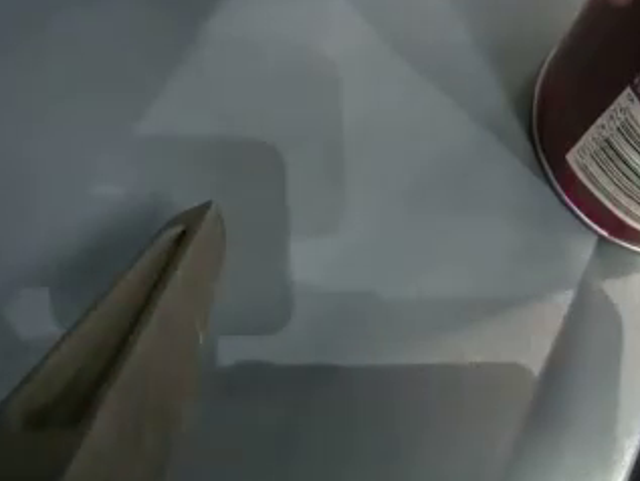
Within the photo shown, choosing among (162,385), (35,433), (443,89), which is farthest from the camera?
(443,89)

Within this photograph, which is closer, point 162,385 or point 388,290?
point 162,385

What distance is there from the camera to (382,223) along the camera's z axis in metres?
0.158

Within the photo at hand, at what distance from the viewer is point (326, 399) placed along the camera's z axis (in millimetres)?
148

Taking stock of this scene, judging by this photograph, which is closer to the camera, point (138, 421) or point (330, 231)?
point (138, 421)

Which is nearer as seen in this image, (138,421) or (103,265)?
(138,421)

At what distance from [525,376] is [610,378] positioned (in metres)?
0.020

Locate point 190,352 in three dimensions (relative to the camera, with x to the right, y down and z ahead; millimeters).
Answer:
(-21, 19, 114)

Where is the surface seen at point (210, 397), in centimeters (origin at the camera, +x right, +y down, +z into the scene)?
(-2.3, 3.4, 14.9)

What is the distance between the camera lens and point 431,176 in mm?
161

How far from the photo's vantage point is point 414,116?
165mm

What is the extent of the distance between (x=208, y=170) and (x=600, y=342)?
0.101 metres

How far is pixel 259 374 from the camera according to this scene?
150 millimetres

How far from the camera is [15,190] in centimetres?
16.5

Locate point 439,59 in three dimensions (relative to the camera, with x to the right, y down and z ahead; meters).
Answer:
(0.031, -0.046, 0.169)

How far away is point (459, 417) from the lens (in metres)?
0.144

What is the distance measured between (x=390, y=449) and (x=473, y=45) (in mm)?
103

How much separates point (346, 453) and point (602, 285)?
7.1cm

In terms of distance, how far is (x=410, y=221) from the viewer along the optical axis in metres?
0.158

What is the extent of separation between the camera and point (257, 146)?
0.542 feet

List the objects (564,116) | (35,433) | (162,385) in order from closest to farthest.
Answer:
(35,433) < (162,385) < (564,116)

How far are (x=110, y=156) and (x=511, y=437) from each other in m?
0.113
